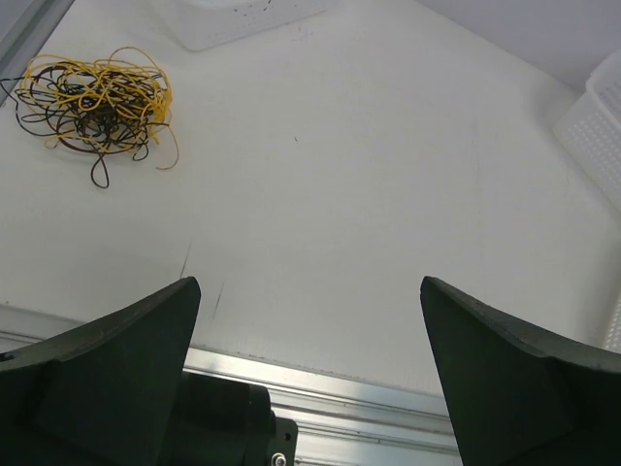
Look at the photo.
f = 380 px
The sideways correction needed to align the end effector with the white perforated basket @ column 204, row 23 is 103 millimetres to the left.
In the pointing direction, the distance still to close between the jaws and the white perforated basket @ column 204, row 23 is 379 millimetres.
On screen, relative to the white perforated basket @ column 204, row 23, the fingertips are lower.
